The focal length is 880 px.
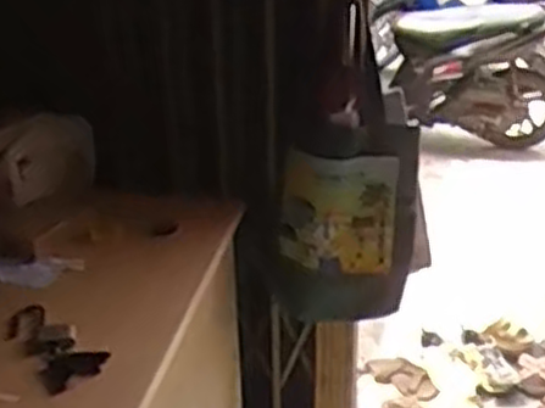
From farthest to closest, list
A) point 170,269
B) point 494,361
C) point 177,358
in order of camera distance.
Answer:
1. point 494,361
2. point 170,269
3. point 177,358

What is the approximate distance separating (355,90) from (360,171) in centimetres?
15.3

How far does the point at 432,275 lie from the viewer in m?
2.61

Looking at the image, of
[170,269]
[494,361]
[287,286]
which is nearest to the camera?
[170,269]

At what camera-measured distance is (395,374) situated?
246.2 centimetres

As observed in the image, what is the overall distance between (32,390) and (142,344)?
163mm

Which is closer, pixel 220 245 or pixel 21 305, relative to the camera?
pixel 21 305

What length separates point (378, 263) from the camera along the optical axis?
1818mm

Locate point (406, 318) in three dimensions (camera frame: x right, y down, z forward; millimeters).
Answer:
(388, 332, 2529)

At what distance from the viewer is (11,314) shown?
1.39 m

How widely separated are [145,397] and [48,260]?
1.282 ft

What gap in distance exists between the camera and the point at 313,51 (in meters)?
1.72

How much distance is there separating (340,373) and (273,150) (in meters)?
0.56

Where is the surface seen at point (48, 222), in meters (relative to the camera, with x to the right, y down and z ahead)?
(-0.380, 0.034, 1.588)

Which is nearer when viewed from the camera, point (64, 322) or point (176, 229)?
point (64, 322)

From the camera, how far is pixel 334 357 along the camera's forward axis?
2045 mm

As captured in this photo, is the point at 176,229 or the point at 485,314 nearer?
the point at 176,229

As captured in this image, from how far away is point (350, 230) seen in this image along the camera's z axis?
1.78 metres

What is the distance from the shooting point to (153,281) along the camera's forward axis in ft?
4.84

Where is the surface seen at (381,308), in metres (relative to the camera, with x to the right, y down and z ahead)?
(0.234, 0.226, 1.894)

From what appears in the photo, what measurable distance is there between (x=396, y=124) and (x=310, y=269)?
0.36 meters

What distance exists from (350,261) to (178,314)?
53.1 cm

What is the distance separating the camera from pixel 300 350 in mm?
2054
